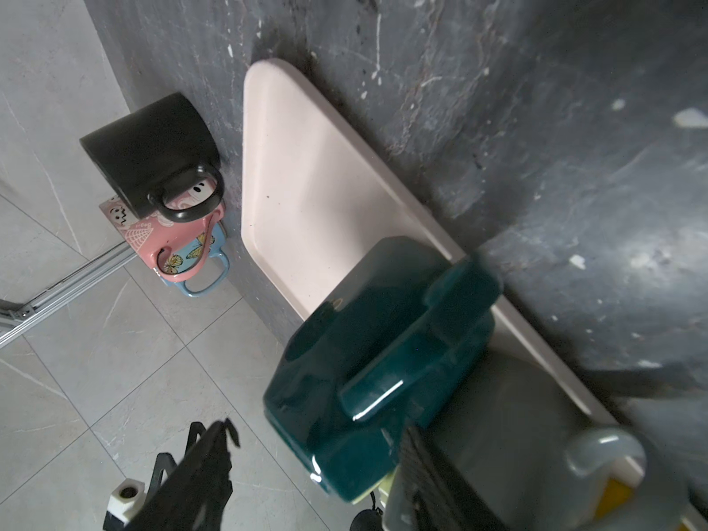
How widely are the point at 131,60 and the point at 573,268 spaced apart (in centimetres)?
43.6

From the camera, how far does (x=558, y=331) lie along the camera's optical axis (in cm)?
14.9

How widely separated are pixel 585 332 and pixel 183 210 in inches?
11.37

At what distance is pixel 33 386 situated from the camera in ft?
1.917

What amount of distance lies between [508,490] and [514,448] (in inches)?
0.64

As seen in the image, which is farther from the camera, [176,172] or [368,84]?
[176,172]

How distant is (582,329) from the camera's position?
141mm

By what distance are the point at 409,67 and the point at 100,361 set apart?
0.871 metres

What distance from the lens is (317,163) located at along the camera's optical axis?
0.189 meters

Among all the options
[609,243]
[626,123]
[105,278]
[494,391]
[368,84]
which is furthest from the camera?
[105,278]

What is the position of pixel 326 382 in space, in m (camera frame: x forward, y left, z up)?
(0.126, 0.013, -0.047)

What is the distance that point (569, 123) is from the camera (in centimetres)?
10.0

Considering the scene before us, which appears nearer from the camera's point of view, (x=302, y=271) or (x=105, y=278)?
(x=302, y=271)

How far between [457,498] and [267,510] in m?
0.824

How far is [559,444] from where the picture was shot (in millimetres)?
145

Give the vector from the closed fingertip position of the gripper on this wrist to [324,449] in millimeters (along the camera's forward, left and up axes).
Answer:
(26, -1, -19)

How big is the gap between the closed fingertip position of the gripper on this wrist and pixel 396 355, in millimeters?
41

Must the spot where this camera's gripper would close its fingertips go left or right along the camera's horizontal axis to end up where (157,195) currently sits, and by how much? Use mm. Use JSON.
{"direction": "left", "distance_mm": 170}

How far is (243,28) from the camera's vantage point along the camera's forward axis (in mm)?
163

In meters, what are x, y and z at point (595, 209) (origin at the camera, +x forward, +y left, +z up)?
(0.111, -0.078, 0.018)

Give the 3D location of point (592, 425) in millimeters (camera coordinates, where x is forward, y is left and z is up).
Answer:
(149, -105, -67)

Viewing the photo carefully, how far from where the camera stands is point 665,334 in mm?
121

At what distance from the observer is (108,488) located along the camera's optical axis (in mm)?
586

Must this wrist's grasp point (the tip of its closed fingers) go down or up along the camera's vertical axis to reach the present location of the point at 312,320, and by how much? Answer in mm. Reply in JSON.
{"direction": "up", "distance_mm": 25}

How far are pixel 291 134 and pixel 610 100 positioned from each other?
151 millimetres

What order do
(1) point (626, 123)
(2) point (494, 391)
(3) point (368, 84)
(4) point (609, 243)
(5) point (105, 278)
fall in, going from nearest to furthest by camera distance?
(1) point (626, 123) → (4) point (609, 243) → (3) point (368, 84) → (2) point (494, 391) → (5) point (105, 278)

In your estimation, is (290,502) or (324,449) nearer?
(324,449)
